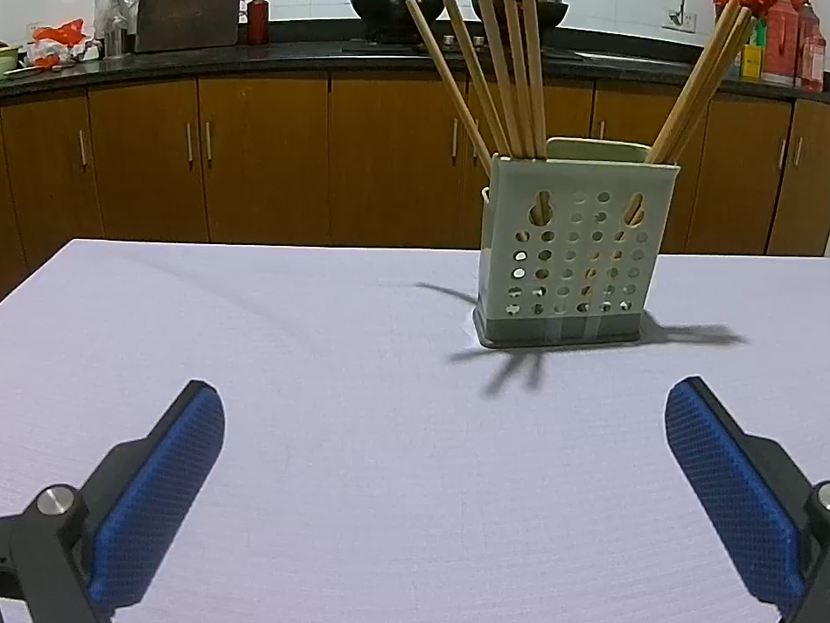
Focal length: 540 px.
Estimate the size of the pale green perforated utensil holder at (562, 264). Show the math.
Physical size ≈ 15.8 cm
Edges: (568, 343), (584, 138)
Size in pixels = sqrt((584 - 568)^2 + (343 - 138)^2) = 206 px
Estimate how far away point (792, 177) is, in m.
1.709
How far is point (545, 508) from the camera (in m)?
0.252
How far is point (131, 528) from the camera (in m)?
0.066
